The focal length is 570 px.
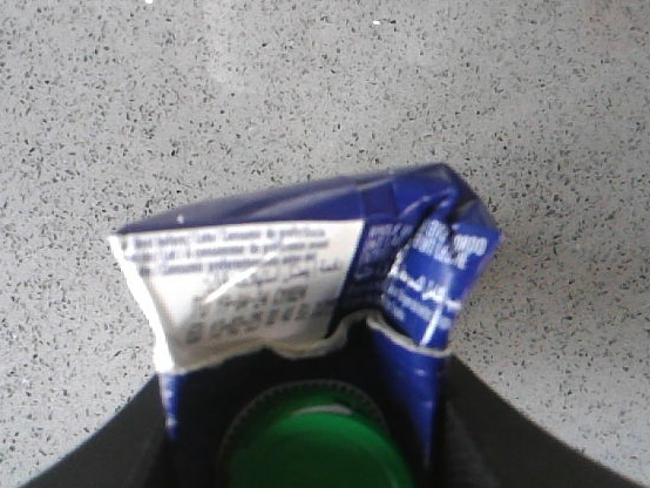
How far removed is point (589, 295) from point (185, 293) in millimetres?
286

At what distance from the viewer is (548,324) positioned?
1.018ft

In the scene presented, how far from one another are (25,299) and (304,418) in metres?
0.246

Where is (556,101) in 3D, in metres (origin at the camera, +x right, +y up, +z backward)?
(0.129, 0.079, -0.320)

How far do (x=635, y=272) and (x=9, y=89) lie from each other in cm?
34.3

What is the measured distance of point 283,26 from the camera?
309mm

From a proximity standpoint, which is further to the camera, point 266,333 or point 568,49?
point 568,49

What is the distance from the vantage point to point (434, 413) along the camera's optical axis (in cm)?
9.4

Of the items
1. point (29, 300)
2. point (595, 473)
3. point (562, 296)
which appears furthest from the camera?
point (562, 296)

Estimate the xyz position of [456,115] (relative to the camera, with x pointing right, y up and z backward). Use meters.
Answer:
(0.072, 0.070, -0.314)

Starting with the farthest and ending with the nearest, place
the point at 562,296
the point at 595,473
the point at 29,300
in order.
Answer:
the point at 562,296
the point at 29,300
the point at 595,473

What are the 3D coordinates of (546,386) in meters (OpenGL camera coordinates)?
(0.116, -0.075, -0.308)

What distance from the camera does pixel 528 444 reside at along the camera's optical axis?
80 millimetres

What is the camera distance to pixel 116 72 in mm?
298

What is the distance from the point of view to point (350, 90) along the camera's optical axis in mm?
310

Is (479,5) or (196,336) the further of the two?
(479,5)

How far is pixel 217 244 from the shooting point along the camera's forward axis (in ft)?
0.251

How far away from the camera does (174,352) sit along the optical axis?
82 mm

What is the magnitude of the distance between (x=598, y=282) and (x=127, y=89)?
271mm

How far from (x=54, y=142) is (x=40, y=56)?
4.5cm

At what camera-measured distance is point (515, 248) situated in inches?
12.27

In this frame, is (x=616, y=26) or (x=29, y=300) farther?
(x=616, y=26)

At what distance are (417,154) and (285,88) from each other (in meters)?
0.079
